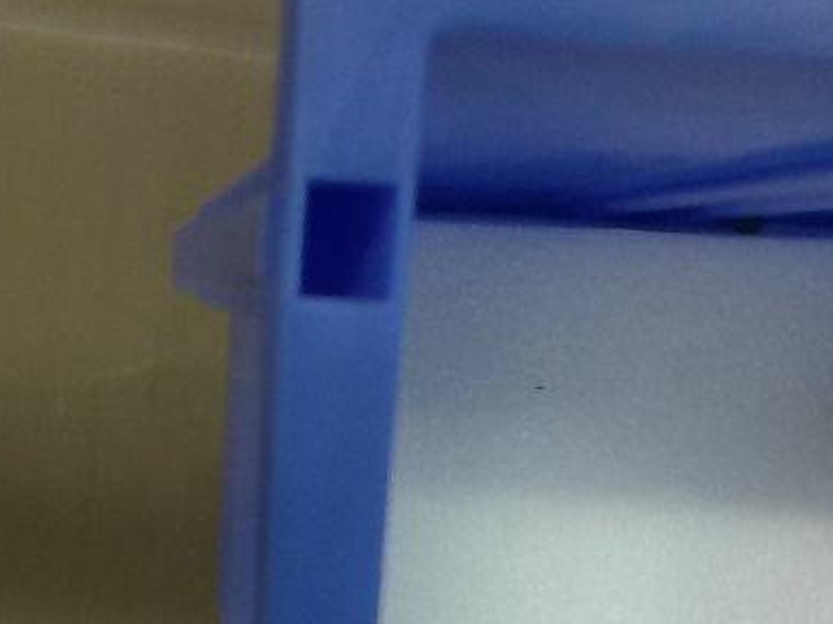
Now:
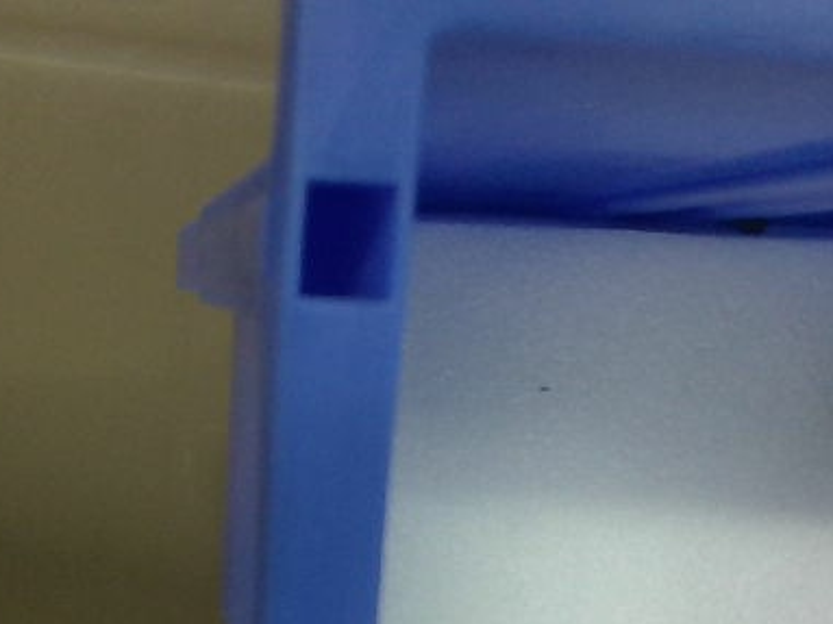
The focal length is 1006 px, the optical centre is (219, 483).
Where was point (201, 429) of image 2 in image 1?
[74, 378]
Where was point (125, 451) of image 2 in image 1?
[0, 398]
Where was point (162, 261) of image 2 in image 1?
[33, 213]
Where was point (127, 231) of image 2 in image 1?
out of view
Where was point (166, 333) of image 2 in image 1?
[38, 284]
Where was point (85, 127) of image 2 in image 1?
out of view
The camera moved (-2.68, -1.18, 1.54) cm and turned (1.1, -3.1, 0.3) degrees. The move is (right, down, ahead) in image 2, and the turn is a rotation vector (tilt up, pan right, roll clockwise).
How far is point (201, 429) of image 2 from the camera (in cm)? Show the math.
In image 1: (74, 378)
Lens distortion: small
Corrected for the turn = (74, 378) rotated by (-1.1, 3.1, -0.3) degrees = (129, 399)
Parallax in x = 129 - 201 = -72 px
Pixels from centre = 129 - 219 = -90 px
Depth = (focal length × move right - pixels from centre × move ahead) / parallax = (1006 × (-2.68) - (-90) × 1.54) / (-72) = (-2696.08 - (-138.6)) / (-72) = -2557.48 / (-72) = 35.5 cm
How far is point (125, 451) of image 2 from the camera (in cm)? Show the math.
In image 1: (0, 398)
Lens distortion: small
Corrected for the turn = (0, 398) rotated by (-1.1, 3.1, -0.3) degrees = (56, 419)
Parallax in x = 56 - 125 = -69 px
Pixels from centre = 56 - 219 = -163 px
Depth = (focal length × move right - pixels from centre × move ahead) / parallax = (1006 × (-2.68) - (-163) × 1.54) / (-69) = (-2696.08 - (-251.02)) / (-69) = -2445.06 / (-69) = 35.4 cm
